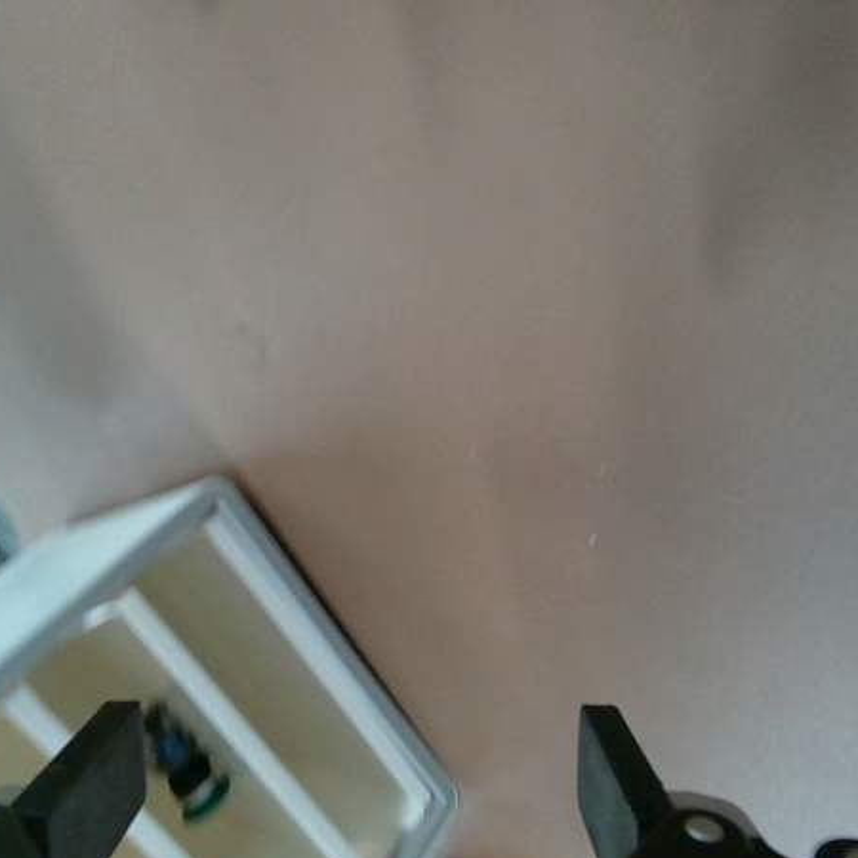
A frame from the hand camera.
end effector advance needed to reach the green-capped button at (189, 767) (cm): 32.1
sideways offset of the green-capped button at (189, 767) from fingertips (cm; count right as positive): -13.9
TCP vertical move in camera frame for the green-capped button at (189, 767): down
